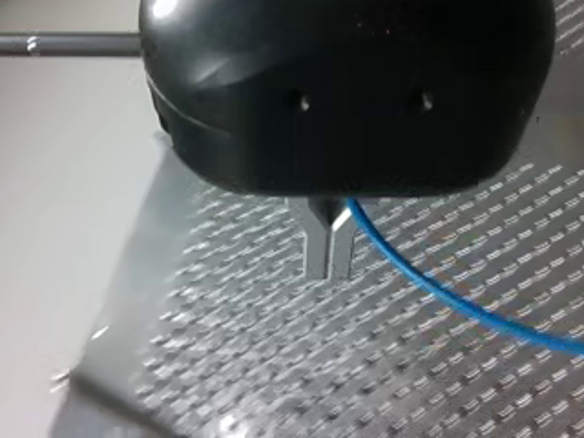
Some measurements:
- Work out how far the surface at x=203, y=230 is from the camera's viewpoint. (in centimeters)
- Looks like 44.7 centimeters.
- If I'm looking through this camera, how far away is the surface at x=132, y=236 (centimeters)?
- Around 45.8 centimeters.
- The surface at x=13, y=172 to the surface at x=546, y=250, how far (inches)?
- Around 18.5 inches, point to point.
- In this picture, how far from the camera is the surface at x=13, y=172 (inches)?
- About 21.0 inches.
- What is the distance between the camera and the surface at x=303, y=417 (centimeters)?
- Roughly 35.0 centimeters.
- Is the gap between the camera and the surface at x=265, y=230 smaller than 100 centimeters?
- yes
